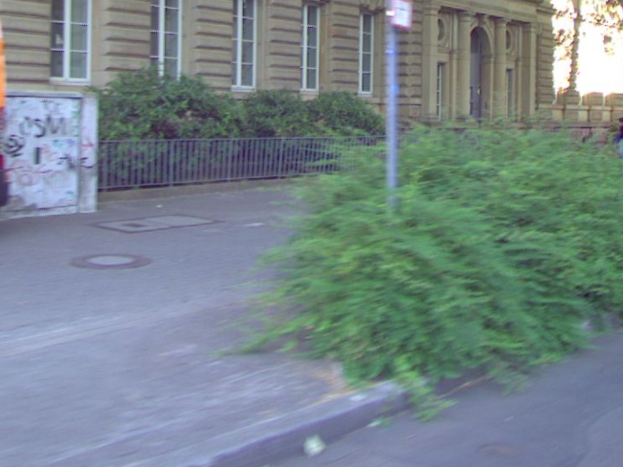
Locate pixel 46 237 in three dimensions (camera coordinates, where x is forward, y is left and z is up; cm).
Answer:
(941, 284, -5)

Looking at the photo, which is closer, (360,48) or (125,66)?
(125,66)

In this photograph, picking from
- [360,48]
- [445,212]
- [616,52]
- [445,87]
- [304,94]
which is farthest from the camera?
[616,52]

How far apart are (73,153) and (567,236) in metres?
7.05

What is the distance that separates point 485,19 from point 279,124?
12.2 m

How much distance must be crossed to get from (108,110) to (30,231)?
5052 mm

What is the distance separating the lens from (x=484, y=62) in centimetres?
2870

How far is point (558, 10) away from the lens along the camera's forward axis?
33.4 meters

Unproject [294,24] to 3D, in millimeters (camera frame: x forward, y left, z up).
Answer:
(21513, 400, 4925)

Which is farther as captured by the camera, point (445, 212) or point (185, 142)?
point (185, 142)

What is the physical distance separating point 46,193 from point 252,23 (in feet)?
35.9

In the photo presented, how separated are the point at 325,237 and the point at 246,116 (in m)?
12.0

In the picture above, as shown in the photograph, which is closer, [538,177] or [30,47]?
[538,177]

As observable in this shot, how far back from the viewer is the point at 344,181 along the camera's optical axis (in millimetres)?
6701

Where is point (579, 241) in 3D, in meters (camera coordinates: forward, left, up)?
(6.66, -1.91, -0.03)

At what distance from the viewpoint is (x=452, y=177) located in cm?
704

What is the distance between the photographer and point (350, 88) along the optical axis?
19.9 m

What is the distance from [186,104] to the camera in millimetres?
15457

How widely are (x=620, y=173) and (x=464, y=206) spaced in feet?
7.14

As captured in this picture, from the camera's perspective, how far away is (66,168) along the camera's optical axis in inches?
455

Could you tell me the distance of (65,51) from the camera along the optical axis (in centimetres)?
1680

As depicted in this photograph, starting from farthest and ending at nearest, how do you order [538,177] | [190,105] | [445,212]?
1. [190,105]
2. [538,177]
3. [445,212]

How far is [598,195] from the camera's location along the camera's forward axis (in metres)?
6.94
